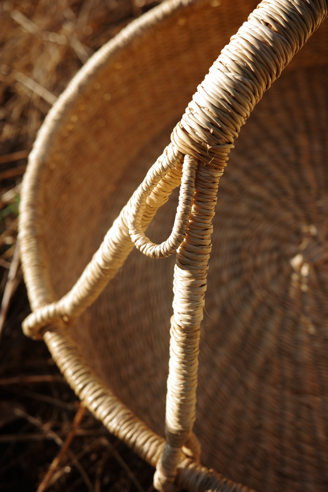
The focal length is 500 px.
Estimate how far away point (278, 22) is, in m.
0.253
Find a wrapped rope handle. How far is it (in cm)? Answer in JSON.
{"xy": [179, 214], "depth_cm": 25.4}
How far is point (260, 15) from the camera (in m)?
0.256
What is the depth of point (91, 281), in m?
0.318
